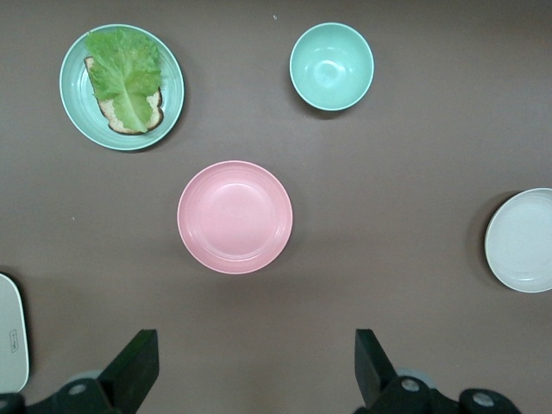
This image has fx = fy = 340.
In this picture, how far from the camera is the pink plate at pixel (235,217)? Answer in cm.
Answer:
approx. 59.9 cm
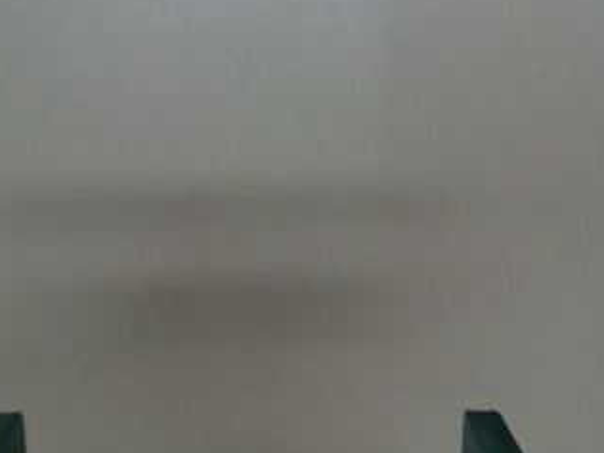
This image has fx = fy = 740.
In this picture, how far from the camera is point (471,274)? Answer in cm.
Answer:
approx. 60.2 cm
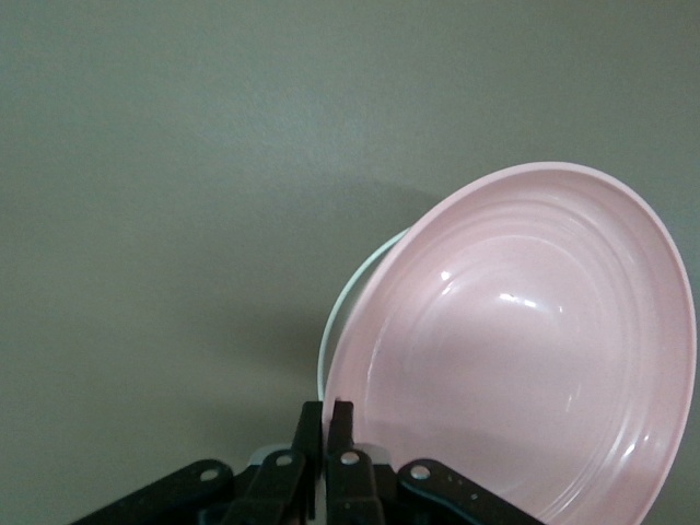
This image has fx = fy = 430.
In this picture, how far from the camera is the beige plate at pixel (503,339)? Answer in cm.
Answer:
approx. 17.7 cm
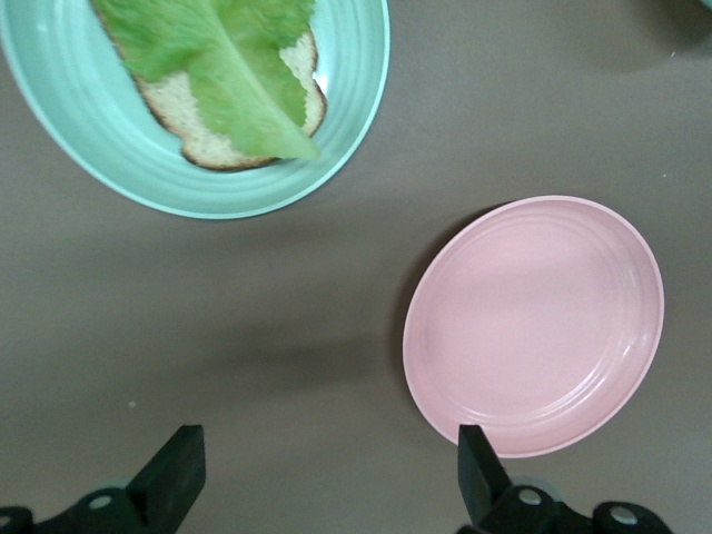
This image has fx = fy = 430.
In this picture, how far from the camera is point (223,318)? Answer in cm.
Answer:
approx. 29.2 cm
